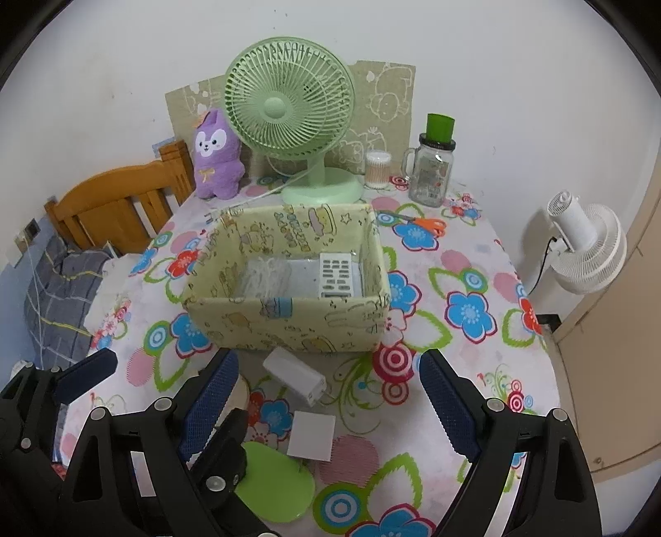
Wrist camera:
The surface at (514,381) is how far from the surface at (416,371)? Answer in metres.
0.136 metres

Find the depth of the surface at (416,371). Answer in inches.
10.3 inches

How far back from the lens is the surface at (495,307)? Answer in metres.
0.310 metres

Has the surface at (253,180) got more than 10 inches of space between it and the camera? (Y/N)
Y

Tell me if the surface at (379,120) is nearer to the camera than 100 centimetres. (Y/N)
Y

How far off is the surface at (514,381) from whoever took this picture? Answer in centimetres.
23.5 centimetres

